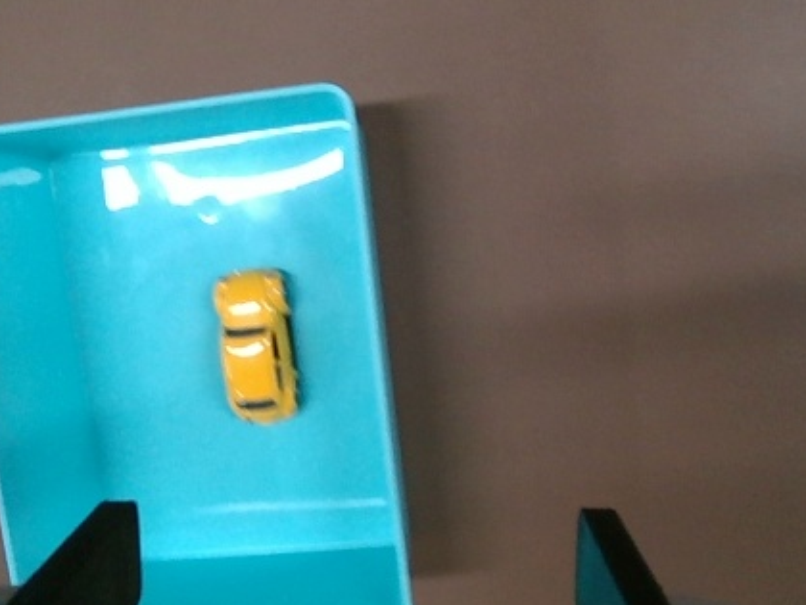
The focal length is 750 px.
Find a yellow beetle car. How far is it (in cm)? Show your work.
Pixel: (250, 298)
Edge pixels: (247, 272), (267, 422)
Span in the image = √((267 − 247)² + (422 − 272)²) = 151 px
True span ≈ 10.2 cm
Depth = focal length × true span ÷ span in the image = 750 × 10.2 ÷ 151 = 50.7 cm
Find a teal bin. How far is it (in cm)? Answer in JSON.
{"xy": [96, 223], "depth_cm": 51.8}
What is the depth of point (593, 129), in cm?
48.4
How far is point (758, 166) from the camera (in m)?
0.480
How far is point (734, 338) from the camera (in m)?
0.495
